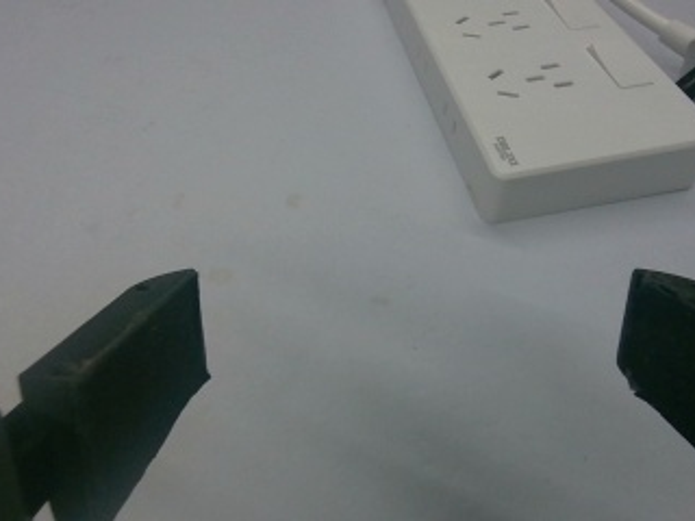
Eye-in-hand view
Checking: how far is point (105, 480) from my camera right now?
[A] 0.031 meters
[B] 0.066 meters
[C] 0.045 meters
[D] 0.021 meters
[B] 0.066 meters
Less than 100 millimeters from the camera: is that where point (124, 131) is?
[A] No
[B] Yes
[A] No
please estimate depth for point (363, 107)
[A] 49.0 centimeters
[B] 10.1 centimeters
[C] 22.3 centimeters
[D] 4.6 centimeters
[C] 22.3 centimeters
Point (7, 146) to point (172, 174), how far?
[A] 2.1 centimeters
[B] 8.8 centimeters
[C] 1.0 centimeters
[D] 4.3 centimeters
[B] 8.8 centimeters
